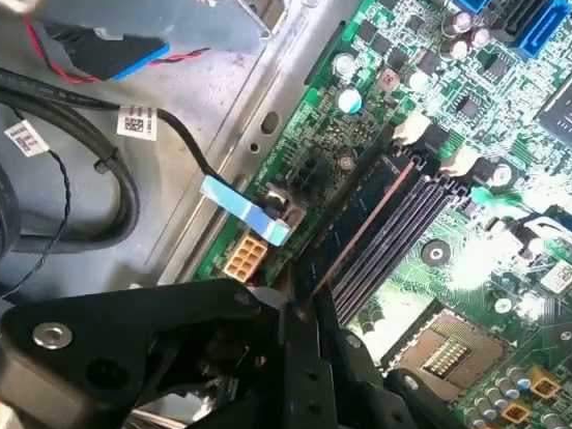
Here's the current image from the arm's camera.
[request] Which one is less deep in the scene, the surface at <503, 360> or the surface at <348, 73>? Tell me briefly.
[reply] Closer: the surface at <348, 73>
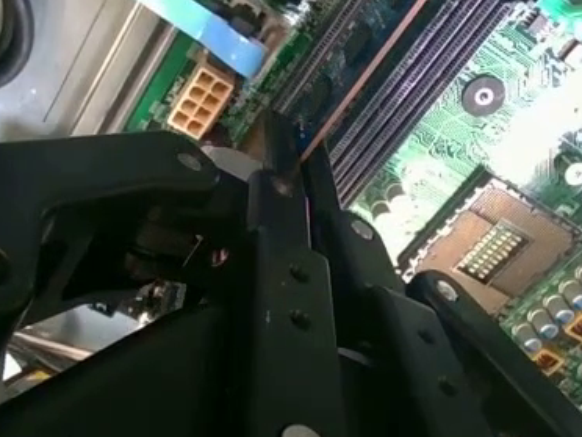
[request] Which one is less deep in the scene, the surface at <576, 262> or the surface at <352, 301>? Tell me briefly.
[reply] Closer: the surface at <352, 301>
